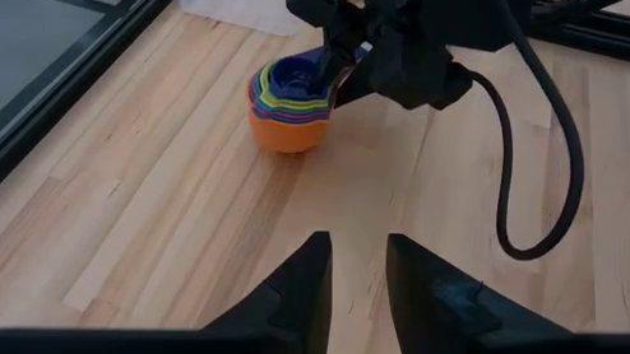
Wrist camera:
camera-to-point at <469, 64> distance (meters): 0.531
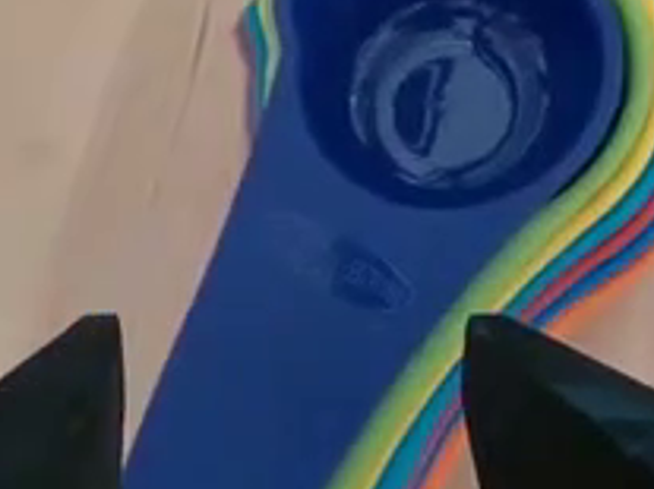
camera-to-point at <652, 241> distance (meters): 0.174
